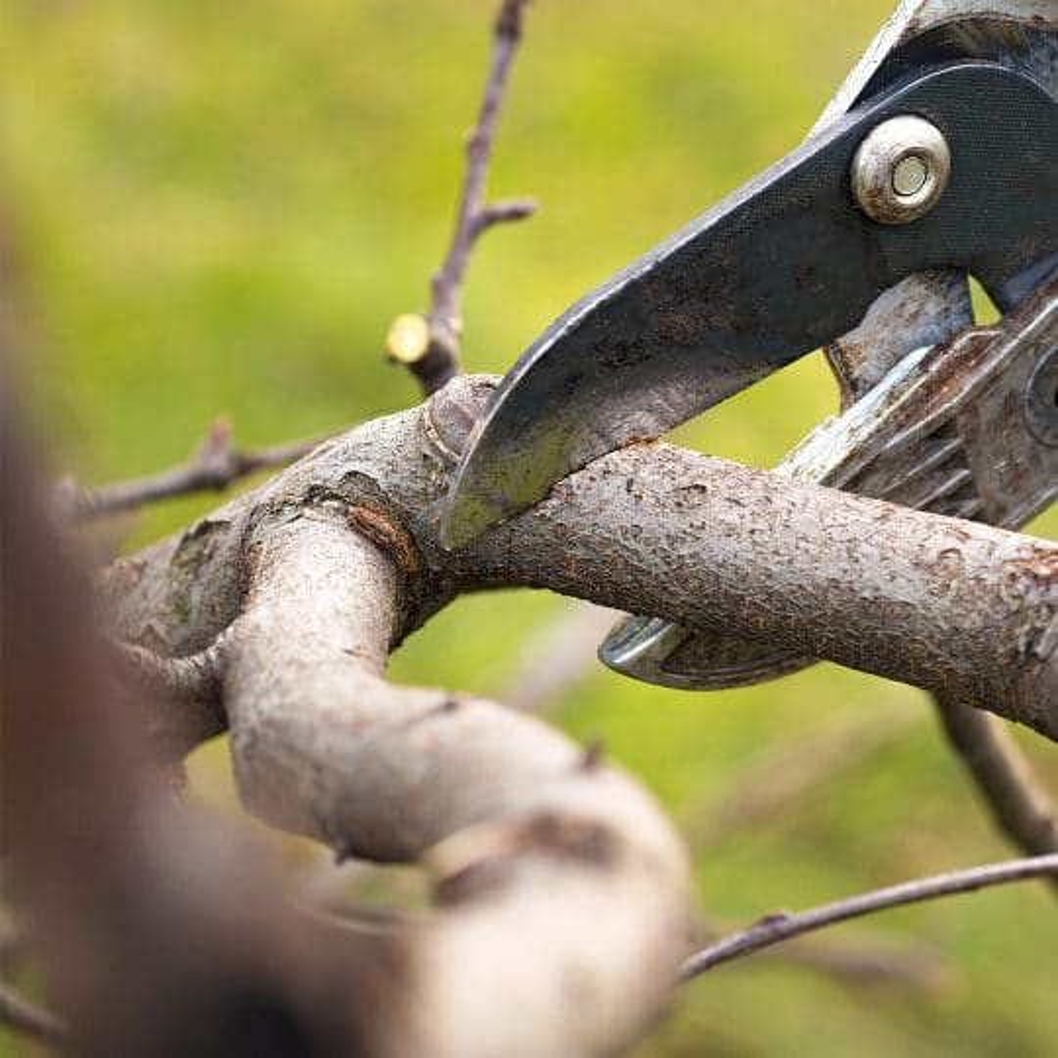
Work out which of the metal rivet bolt near <902, 169> and the small twig near <183, 477> is closer to the camera.
The metal rivet bolt.
